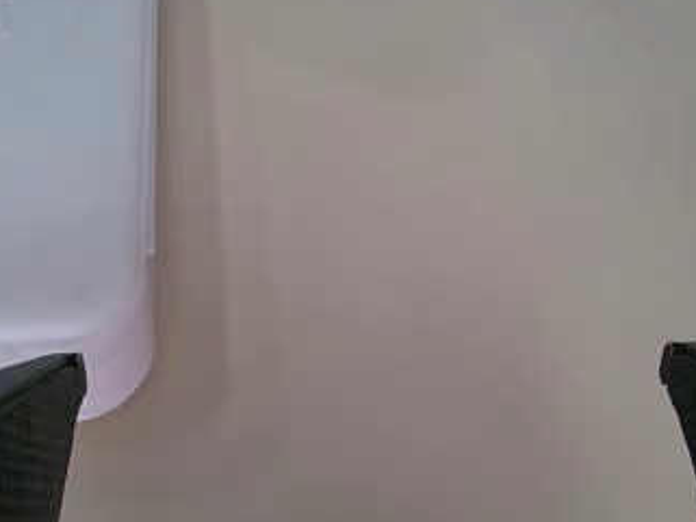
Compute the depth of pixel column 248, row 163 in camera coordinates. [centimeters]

23.1cm

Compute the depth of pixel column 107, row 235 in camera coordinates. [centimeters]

16.3cm

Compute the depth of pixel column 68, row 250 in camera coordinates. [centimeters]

15.9cm

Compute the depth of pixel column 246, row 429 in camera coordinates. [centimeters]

17.6cm

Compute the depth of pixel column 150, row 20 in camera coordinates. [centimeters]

21.7cm

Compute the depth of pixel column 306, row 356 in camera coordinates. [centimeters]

19.3cm

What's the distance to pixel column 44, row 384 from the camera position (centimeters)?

8.7cm

